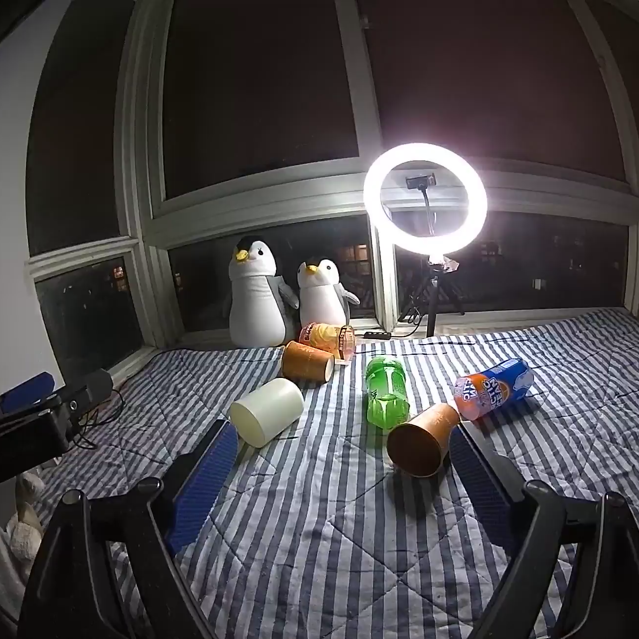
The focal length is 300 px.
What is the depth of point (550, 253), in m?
0.71
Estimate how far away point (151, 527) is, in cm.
5.3
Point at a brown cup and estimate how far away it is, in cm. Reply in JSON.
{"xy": [418, 445], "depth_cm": 34.0}
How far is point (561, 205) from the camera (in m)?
0.61
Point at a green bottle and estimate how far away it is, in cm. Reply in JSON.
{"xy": [385, 378], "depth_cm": 44.3}
